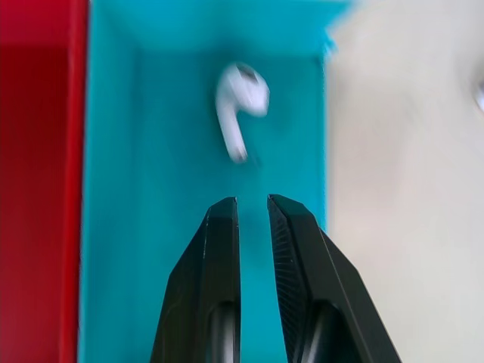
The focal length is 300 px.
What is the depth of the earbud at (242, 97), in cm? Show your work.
True size ≈ 3.9 cm
Edge pixels: (225, 144), (253, 69)
Size in the image = √((253 - 225)² + (144 - 69)²) = 80 px
Distance from the camera = focal length × true size / size in the image = 300 × 3.9 / 80 = 14.6 cm
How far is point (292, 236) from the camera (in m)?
0.069
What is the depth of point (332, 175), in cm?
15.9
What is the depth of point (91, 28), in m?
0.116
